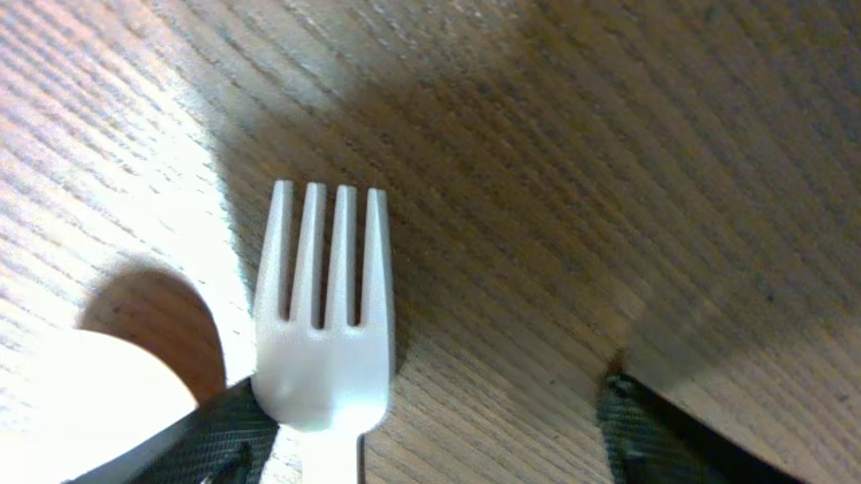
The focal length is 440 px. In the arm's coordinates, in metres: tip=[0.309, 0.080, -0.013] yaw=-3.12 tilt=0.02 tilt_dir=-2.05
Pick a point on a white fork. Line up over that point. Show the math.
White fork: pixel (320, 378)
Going straight down, the gripper lands at: (430, 394)
Offset right in the image ≈ -0.020 m
Offset up in the image ≈ 0.016 m
Image right, in the arm's axes = (cos(yaw), sin(yaw)) = (cos(-3.12), sin(-3.12)) = (-1.000, -0.022)
Image up, in the arm's axes = (-sin(yaw), cos(yaw)) = (0.022, -1.000)
Move = offset right · image right + offset up · image up = -0.020 · (-1.000, -0.022) + 0.016 · (0.022, -1.000) = (0.020, -0.016) m
New position = tip + move = (0.309, 0.080) + (0.020, -0.016) = (0.329, 0.064) m
Distance to move = √(0.020² + (-0.016)²) = 0.026 m
Lined up before the move (within 0.02 m)? 0.026 ≥ 0.02, so no
